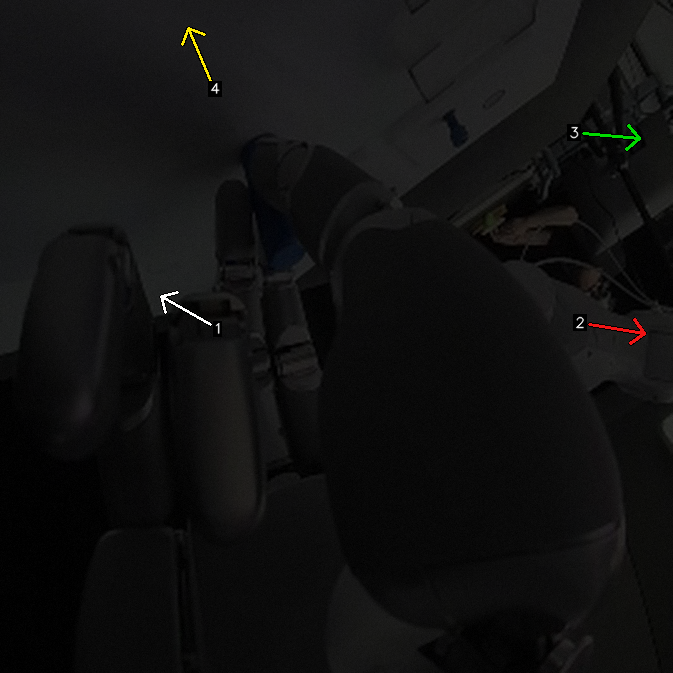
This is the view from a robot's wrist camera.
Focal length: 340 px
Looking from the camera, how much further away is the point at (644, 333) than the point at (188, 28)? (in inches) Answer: How much farther the point at (644, 333) is than the point at (188, 28) from the camera: 11.8 inches.
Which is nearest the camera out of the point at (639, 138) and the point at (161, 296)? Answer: Of the point at (639, 138) and the point at (161, 296), nearest the camera position is the point at (161, 296).
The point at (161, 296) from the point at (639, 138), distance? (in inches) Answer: The vector from the point at (161, 296) to the point at (639, 138) has a length of 68.8 inches.
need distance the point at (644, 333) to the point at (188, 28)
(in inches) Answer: The direct distance between the point at (644, 333) and the point at (188, 28) works out to 23.3 inches.
